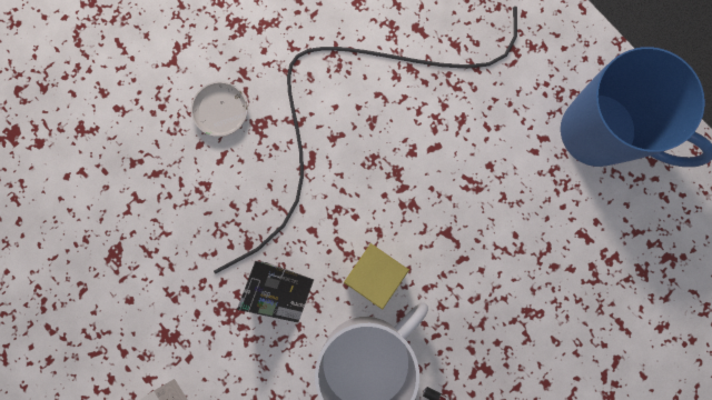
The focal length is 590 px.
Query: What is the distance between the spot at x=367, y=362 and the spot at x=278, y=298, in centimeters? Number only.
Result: 11.1
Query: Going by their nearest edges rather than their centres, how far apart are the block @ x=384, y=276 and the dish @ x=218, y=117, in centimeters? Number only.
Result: 18.0
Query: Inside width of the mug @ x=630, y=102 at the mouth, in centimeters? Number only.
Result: 8.9
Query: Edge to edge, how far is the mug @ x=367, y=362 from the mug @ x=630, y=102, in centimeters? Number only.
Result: 21.3
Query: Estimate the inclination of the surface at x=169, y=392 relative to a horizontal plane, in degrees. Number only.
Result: 90
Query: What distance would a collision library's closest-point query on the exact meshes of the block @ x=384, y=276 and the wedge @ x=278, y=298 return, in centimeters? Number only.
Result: 3.1
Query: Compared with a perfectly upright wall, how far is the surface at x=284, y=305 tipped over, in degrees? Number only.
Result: 36
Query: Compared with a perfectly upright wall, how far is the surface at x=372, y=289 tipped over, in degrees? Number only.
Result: 90
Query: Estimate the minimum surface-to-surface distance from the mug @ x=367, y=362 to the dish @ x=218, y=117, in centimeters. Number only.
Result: 22.4
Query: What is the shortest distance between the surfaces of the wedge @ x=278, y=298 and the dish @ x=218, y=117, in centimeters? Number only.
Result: 13.6
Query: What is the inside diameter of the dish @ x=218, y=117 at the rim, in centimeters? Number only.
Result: 5.5
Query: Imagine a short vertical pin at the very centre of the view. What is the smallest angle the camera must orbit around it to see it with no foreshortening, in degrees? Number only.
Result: 83
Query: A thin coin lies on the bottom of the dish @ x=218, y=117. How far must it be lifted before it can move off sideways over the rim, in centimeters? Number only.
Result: 0.9
